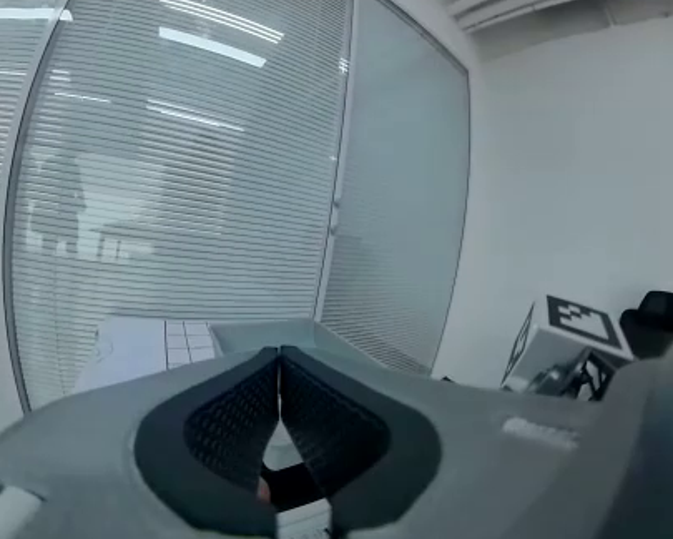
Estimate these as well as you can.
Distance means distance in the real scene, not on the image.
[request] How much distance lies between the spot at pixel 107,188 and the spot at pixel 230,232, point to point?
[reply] 0.397 meters
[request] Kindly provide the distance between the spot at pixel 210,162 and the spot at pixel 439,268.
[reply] 1.318 meters
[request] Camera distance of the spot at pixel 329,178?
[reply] 0.914 meters
